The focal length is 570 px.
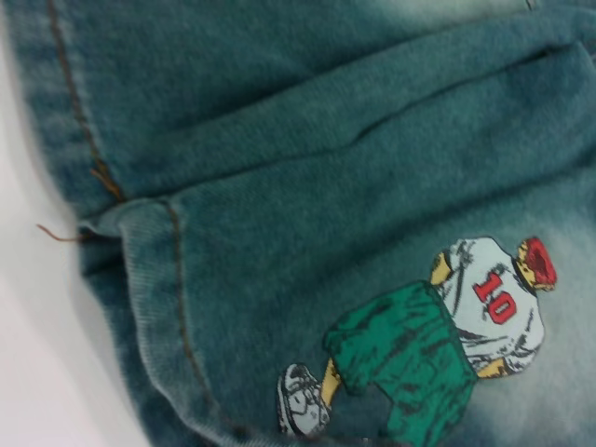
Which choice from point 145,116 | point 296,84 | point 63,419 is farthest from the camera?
point 296,84

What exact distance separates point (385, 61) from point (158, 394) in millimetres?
146

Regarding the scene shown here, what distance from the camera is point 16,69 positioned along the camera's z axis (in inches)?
6.35

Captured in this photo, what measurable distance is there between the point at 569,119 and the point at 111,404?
22.9 cm

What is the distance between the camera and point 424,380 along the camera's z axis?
21.3 centimetres

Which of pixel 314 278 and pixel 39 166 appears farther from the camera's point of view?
pixel 314 278

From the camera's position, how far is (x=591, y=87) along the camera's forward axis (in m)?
0.26

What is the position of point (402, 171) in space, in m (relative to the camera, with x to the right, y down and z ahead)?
(0.043, -0.021, 0.219)

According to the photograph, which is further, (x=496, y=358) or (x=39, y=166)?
(x=496, y=358)

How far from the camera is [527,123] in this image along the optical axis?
0.25 meters

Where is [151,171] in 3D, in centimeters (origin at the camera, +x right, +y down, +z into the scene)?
(-4.1, -1.6, 16.7)

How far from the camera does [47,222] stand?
15.9cm

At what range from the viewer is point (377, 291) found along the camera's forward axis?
21.0cm

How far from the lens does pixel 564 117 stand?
260 mm

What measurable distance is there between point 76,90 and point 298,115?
0.07 meters

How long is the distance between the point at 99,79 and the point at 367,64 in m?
0.10

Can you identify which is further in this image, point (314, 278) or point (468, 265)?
point (468, 265)

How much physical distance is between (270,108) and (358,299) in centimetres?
7.4

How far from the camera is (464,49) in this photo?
0.792 feet

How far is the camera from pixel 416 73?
0.23 metres

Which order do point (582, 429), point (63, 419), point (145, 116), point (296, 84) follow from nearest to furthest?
point (63, 419) → point (145, 116) → point (296, 84) → point (582, 429)

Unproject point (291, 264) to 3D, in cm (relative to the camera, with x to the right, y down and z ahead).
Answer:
(0.0, 1.3, 18.4)

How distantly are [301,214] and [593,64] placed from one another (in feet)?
0.57
